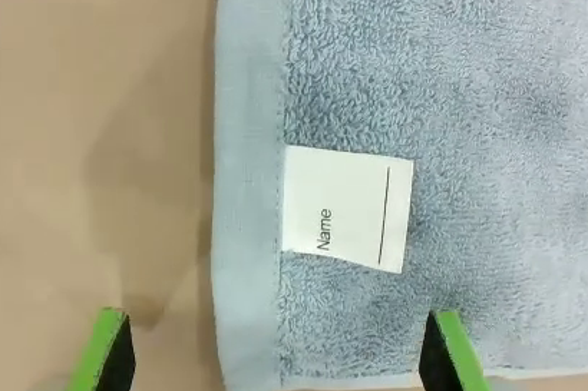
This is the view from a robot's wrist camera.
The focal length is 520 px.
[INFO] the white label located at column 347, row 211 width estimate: 3 cm
